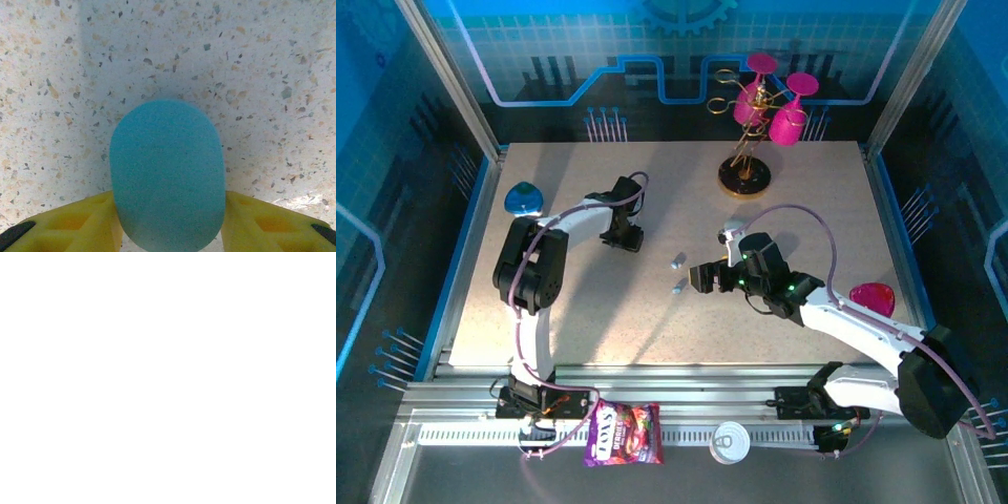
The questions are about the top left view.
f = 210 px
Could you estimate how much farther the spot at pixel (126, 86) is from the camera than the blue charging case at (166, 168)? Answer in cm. around 2.4 cm
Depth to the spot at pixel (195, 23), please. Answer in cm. around 8.5 cm
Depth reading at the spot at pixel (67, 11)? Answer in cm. around 8.8 cm
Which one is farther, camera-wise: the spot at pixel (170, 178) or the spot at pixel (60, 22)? the spot at pixel (60, 22)
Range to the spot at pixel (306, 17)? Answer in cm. around 8.2 cm
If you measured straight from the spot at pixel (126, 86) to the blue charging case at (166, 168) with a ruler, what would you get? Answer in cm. around 4.3 cm
